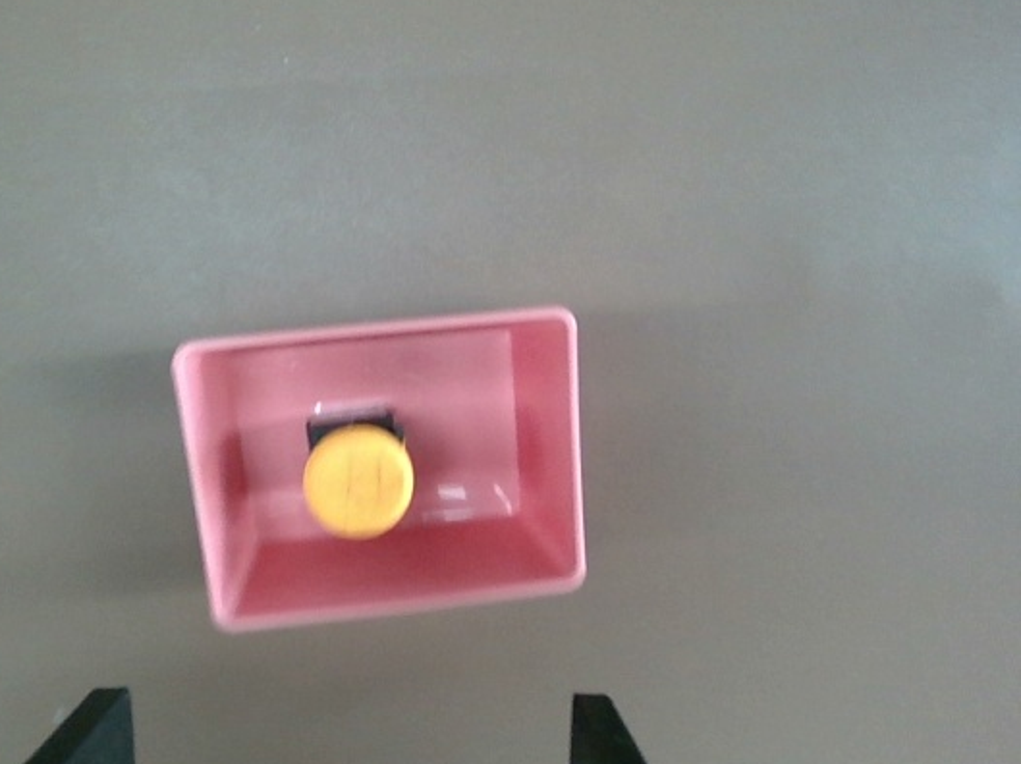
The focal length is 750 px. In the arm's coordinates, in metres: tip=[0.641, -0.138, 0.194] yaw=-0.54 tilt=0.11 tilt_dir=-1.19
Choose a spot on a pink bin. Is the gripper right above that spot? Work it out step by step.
Pink bin: at (566, 458)
Spot straight below the gripper: (345, 497)
Offset right in the picture ≈ 0.086 m
Offset up in the picture ≈ 0.028 m
Picture right, in the arm's axes = (cos(yaw), sin(yaw)) = (cos(-0.54), sin(-0.54)) = (0.858, -0.514)
Picture up, in the arm's axes = (-sin(yaw), cos(yaw)) = (0.514, 0.858)
Move = offset right × picture right + offset up × picture up = 0.086 × (0.858, -0.514) + 0.028 × (0.514, 0.858) = (0.088, -0.020) m
New position = tip + move = (0.641, -0.138) + (0.088, -0.020) = (0.729, -0.158) m
Distance to move = √(0.088² + (-0.020)²) = 0.090 m
Lined up (within 0.02 m)? 0.090 ≥ 0.02, so no
